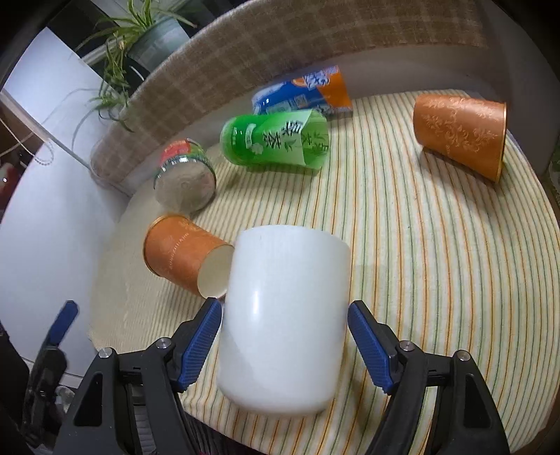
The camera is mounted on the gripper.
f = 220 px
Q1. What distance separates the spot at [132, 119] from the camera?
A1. 31 centimetres

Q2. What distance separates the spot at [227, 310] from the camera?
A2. 10 centimetres

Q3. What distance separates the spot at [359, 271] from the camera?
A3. 15 centimetres

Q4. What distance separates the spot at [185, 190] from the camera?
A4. 25 centimetres

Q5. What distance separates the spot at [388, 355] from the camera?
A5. 7 centimetres

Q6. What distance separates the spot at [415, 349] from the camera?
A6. 7 centimetres

